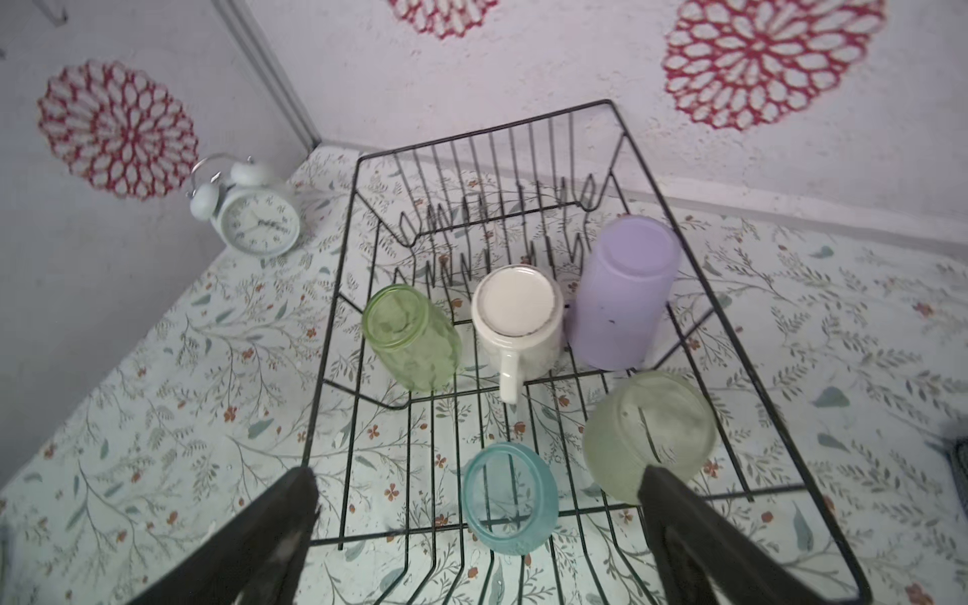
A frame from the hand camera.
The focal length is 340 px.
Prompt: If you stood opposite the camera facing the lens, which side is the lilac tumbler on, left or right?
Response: left

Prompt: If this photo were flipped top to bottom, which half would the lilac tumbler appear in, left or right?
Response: right

